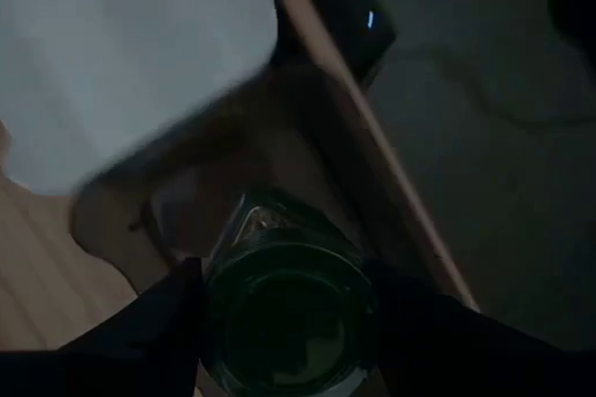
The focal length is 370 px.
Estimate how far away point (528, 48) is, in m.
1.147
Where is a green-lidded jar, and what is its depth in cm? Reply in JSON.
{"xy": [291, 302], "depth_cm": 8.7}
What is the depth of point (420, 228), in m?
0.243
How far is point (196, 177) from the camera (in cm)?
24.5
